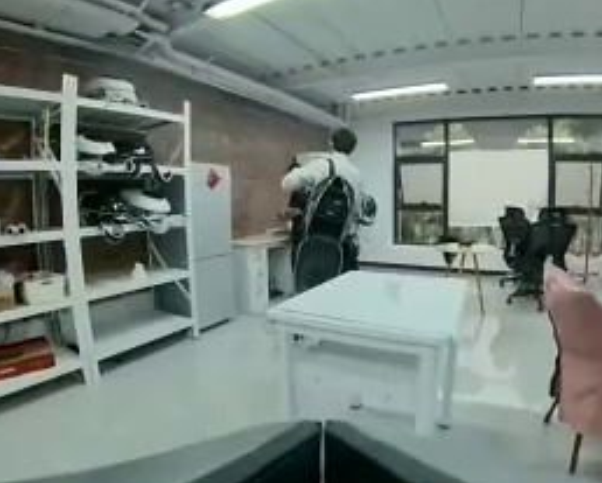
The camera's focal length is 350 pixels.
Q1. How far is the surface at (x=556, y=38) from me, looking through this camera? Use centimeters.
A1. Approximately 234.5 cm.

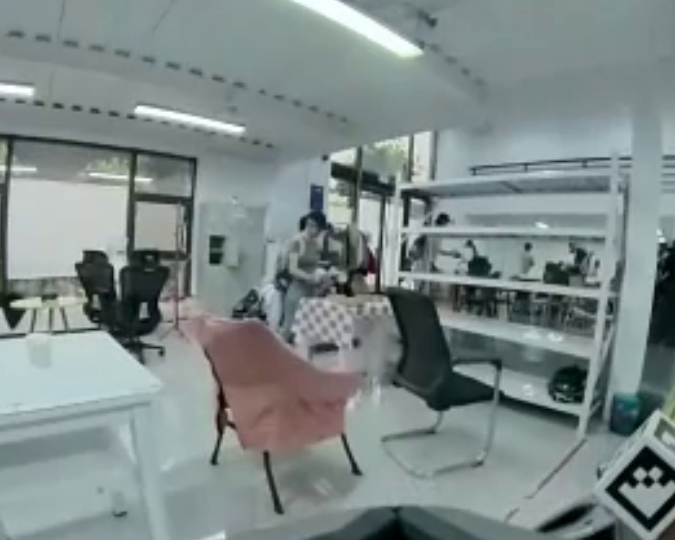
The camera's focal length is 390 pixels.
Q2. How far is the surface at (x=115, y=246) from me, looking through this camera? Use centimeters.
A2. Approximately 401.0 cm.

